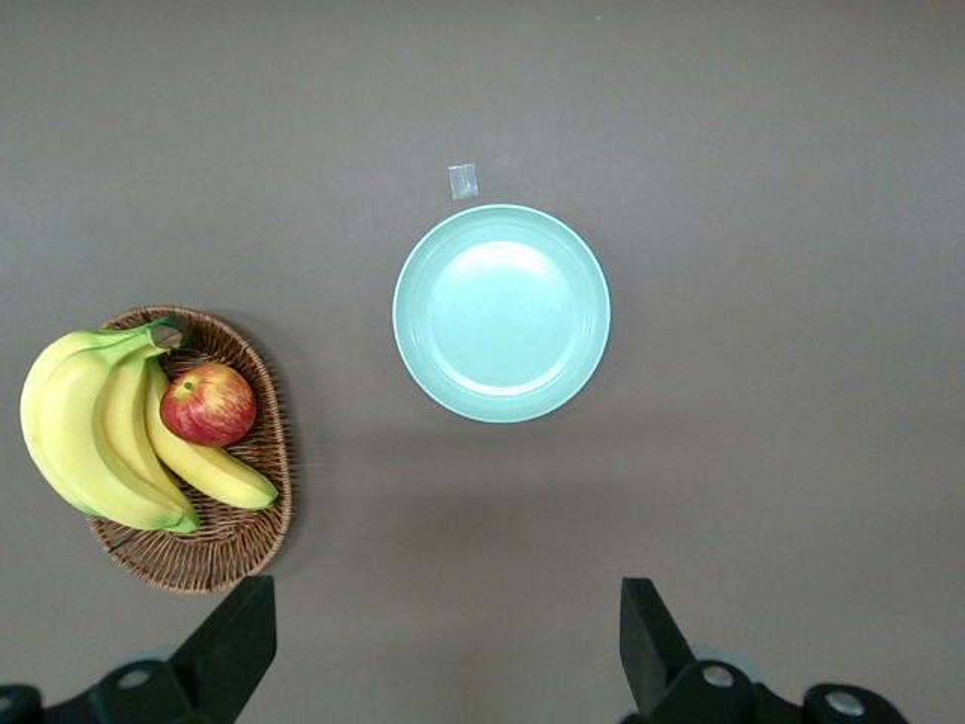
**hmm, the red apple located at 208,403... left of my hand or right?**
left

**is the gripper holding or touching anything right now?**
No, the jaws are open with nothing between them.

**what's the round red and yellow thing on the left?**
It's an apple.

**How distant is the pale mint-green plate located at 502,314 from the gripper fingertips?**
~403 mm

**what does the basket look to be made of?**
It looks like woven brown wicker.

